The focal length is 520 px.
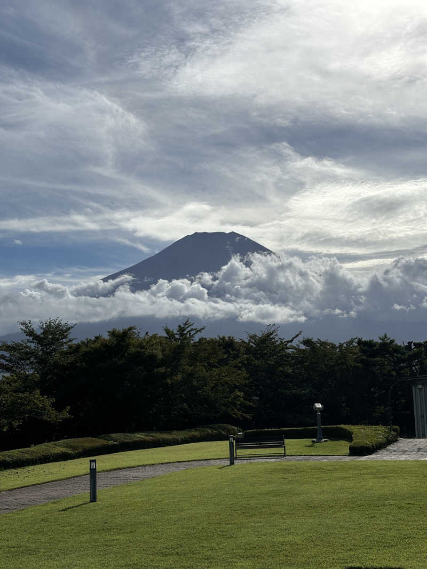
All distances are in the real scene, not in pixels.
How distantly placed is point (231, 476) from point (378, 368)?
34283 millimetres

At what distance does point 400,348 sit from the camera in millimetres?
47938

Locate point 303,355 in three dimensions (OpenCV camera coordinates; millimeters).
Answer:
(8482, 6705, 49094)

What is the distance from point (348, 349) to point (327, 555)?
42832 mm

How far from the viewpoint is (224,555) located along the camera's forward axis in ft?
25.5

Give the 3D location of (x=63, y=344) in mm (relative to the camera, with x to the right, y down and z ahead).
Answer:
(-10876, 4327, 37906)

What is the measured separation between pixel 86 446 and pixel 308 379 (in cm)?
2672

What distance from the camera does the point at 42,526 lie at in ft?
34.5

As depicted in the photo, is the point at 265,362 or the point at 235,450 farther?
the point at 265,362

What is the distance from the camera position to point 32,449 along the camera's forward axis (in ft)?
78.6

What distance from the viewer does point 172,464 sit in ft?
67.8

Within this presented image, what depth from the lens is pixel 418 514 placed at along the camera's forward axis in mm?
9062

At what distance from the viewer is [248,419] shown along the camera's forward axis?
149 ft

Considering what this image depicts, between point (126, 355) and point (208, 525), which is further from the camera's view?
point (126, 355)

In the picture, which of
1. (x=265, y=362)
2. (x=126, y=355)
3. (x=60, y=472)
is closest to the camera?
(x=60, y=472)

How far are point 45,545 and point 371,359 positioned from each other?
41.0m

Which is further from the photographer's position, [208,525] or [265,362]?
[265,362]

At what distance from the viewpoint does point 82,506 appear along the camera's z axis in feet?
39.9

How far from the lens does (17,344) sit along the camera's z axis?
123 feet

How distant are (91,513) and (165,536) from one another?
3010 mm

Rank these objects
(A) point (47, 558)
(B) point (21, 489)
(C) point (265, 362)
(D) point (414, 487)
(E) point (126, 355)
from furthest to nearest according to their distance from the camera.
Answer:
1. (C) point (265, 362)
2. (E) point (126, 355)
3. (B) point (21, 489)
4. (D) point (414, 487)
5. (A) point (47, 558)

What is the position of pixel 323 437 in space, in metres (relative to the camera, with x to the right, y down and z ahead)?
(6.26, 8.75, 29.91)

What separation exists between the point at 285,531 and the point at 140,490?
6217mm
